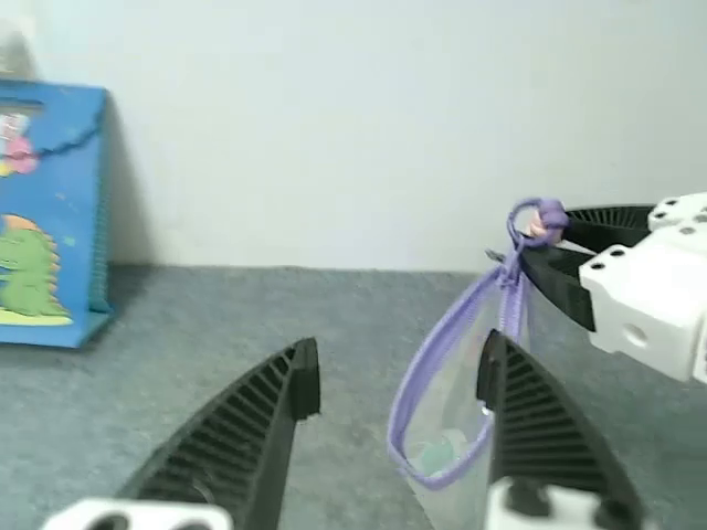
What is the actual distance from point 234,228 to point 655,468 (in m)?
0.500

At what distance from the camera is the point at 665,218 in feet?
0.691

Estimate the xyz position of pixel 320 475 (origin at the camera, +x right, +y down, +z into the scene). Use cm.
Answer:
(-2.5, 17.5, 41.6)

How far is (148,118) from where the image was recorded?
546mm

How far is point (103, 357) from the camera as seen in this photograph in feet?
1.700

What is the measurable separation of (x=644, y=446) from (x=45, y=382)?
0.564 metres

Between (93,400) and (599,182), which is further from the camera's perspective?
(599,182)

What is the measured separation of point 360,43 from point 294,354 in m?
0.454

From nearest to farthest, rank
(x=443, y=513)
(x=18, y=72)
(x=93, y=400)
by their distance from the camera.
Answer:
(x=443, y=513), (x=93, y=400), (x=18, y=72)

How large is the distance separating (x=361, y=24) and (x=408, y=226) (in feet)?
0.765

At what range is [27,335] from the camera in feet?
1.647

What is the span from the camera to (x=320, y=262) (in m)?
0.645

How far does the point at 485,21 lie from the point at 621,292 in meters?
0.392

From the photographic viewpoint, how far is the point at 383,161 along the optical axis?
1.871 ft

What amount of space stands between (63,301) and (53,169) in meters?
0.137

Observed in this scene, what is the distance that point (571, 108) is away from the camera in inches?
21.09

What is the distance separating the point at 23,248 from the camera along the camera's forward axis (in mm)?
511

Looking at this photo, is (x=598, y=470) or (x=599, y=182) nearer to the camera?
(x=598, y=470)

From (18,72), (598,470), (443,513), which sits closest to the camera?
(598,470)

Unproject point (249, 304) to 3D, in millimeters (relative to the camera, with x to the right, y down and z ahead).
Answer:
(-120, 46, 589)

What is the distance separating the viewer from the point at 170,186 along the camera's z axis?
58.9cm

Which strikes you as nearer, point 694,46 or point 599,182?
point 694,46

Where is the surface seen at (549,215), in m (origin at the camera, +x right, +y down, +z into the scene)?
(0.097, -0.024, 0.244)
